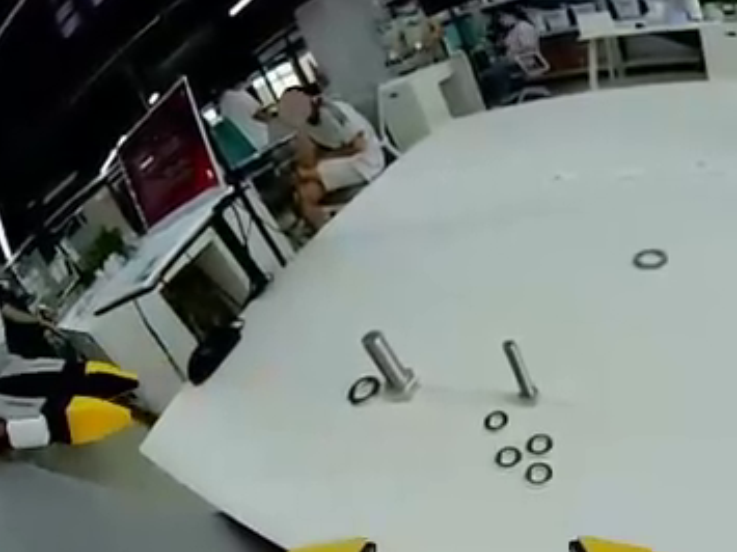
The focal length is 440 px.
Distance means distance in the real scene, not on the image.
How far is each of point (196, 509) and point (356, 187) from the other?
2302mm

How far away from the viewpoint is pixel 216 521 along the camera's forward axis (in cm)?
37.4

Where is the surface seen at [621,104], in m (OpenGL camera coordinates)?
(0.548, 0.422, -0.831)

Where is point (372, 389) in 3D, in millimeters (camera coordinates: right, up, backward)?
(3, -110, -419)

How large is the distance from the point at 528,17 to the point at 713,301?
5.858 metres

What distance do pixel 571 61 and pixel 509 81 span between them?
3.799 feet

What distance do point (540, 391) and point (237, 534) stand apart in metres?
0.306

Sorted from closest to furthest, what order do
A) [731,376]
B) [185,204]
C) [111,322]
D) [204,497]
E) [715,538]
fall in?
[715,538], [731,376], [204,497], [185,204], [111,322]

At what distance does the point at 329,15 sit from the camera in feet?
17.608

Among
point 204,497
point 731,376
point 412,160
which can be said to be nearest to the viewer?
point 731,376

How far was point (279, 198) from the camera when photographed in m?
3.082

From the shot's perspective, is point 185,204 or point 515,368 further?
point 185,204

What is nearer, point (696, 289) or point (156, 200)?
point (696, 289)

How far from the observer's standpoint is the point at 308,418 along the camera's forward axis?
1.415 feet

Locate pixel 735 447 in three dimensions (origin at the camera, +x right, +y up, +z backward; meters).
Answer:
(0.229, -0.101, -0.187)

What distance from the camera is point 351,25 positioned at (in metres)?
5.381

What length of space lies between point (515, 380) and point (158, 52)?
15.490 feet

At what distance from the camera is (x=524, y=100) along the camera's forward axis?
176.92 inches

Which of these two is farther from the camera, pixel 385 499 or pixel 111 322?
pixel 111 322

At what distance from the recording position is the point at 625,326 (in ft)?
1.059

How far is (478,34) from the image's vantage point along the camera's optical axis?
4111 mm

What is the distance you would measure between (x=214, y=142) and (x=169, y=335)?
159.6 centimetres

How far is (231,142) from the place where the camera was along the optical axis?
202.1 cm
